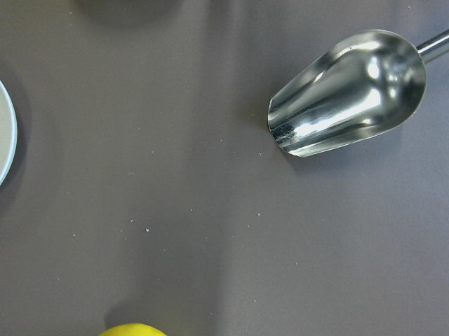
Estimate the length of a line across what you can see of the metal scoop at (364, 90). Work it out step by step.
Actual size ≈ 9.4 cm
Opposite edges: (340, 42), (385, 131)
Size in the image = √((385 - 340)² + (131 - 42)²) = 100 px
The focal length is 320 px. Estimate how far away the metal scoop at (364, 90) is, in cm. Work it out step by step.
Distance from the camera = focal length · actual size / size in the image = 320 · 9.4 / 100 = 30.1 cm
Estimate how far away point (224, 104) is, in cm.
34.8
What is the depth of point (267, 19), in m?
0.35
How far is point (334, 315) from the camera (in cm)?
32.1
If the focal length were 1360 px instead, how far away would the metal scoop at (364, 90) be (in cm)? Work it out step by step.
Distance from the camera = focal length · actual size / size in the image = 1360 · 9.4 / 100 = 127.8 cm
